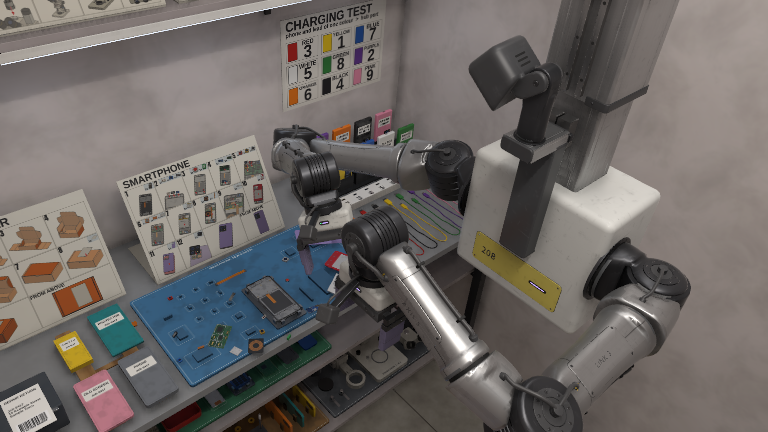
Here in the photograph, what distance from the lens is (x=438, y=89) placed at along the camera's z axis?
211.7 cm

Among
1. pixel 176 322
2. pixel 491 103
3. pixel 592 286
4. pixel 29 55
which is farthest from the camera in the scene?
pixel 176 322

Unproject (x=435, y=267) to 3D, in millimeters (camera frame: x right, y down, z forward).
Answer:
(192, 192, 2254)

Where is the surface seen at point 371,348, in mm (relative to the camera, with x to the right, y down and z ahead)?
(-50, 530, 2418)

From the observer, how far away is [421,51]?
2.11 meters

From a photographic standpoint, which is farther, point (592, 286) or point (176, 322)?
point (176, 322)

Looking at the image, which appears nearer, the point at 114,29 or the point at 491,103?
the point at 491,103

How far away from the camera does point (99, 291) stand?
1.59 meters

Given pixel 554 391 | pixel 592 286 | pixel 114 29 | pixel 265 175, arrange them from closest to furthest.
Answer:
pixel 554 391 < pixel 592 286 < pixel 114 29 < pixel 265 175

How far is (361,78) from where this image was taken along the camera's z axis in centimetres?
211.7

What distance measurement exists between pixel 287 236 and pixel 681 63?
3.850 feet

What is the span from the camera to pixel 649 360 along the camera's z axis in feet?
6.13

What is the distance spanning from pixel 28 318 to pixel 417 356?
4.632 feet

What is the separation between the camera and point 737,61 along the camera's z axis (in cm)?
136.9

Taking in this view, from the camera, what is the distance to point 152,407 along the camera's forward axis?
4.502 feet

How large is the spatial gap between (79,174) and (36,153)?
0.12 meters

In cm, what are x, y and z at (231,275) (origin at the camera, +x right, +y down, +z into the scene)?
(-43.1, 16.8, 170.9)

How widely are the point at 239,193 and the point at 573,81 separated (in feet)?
3.68

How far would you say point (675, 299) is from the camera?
974 millimetres

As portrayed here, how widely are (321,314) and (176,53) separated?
105.9 centimetres

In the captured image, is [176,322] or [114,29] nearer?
[114,29]

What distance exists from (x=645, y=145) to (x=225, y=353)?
1216 millimetres

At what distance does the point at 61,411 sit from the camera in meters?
1.29
